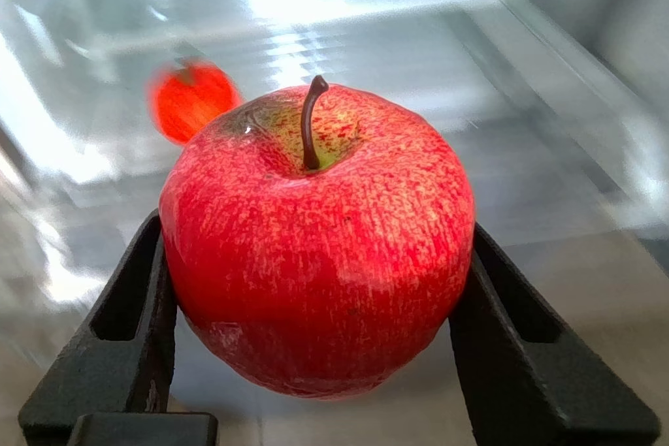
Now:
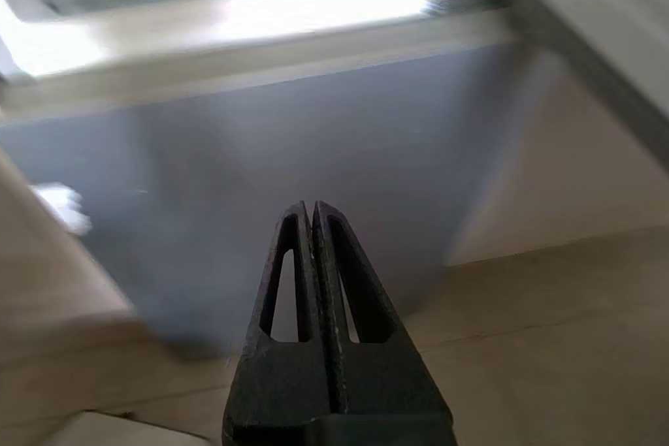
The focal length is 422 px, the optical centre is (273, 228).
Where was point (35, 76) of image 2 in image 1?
[75, 184]
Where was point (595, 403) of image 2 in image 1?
out of view
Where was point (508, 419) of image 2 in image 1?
out of view
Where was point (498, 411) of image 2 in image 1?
out of view
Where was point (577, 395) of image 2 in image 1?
out of view
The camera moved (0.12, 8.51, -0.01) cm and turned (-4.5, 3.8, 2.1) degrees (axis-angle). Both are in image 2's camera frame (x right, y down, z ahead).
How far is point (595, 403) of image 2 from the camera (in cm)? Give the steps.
In image 1: out of view, so can't triangulate
Depth by eye ≈ 88.4 cm
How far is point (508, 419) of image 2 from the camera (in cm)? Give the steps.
In image 1: out of view, so can't triangulate
Depth by eye ≈ 88.9 cm
